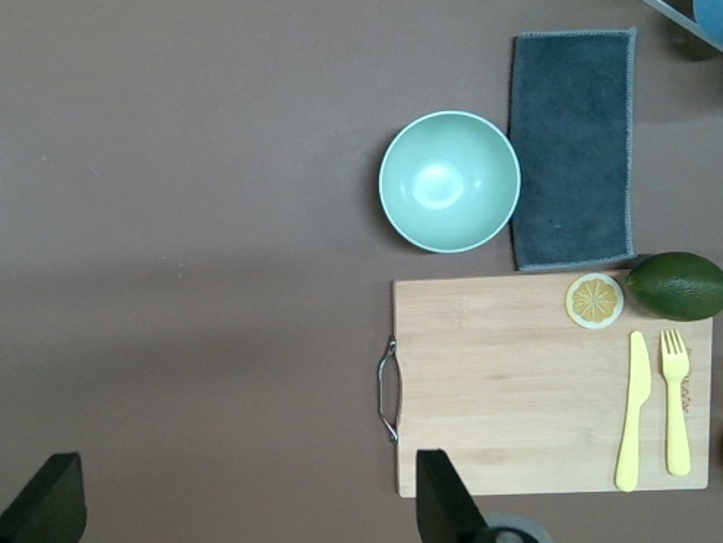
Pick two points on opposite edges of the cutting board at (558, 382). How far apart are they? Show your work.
Physical size ≈ 32.6 cm
Edges: (400, 387), (711, 378)
Size in pixels = √((711 - 400)² + (387 - 378)²) = 311 px
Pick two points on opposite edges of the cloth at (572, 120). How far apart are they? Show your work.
Physical size ≈ 23.7 cm
Edges: (571, 267), (573, 33)
Size in pixels = √((573 - 571)² + (267 - 33)²) = 234 px
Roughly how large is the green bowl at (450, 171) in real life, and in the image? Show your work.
Physical size ≈ 13.5 cm
Edges: (450, 111), (450, 252)
Size in pixels = 252 - 111 = 141 px
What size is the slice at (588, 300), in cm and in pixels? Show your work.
Physical size ≈ 5.9 cm
Edges: (565, 300), (622, 300)
Size in pixels = 622 - 565 = 57 px
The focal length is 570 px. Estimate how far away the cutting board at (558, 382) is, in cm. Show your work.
Distance from the camera = focal length × physical size / size in pixels = 570 × 32.6 / 311 = 59.7 cm
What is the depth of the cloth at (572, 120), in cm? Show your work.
Distance from the camera = focal length × physical size / size in pixels = 570 × 23.7 / 234 = 57.7 cm
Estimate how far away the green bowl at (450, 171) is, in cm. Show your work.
Distance from the camera = focal length × physical size / size in pixels = 570 × 13.5 / 141 = 54.6 cm
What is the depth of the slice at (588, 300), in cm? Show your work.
Distance from the camera = focal length × physical size / size in pixels = 570 × 5.9 / 57 = 59.0 cm
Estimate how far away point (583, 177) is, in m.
0.578
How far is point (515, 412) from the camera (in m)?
0.596
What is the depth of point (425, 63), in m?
0.573
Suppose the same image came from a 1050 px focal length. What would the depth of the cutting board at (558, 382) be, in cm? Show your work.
Distance from the camera = focal length × physical size / size in pixels = 1050 × 32.6 / 311 = 110.1 cm
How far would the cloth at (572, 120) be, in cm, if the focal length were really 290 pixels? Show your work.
Distance from the camera = focal length × physical size / size in pixels = 290 × 23.7 / 234 = 29.4 cm
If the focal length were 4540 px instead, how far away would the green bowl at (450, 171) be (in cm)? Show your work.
Distance from the camera = focal length × physical size / size in pixels = 4540 × 13.5 / 141 = 434.7 cm
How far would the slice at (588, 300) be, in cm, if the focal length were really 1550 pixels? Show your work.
Distance from the camera = focal length × physical size / size in pixels = 1550 × 5.9 / 57 = 160.4 cm
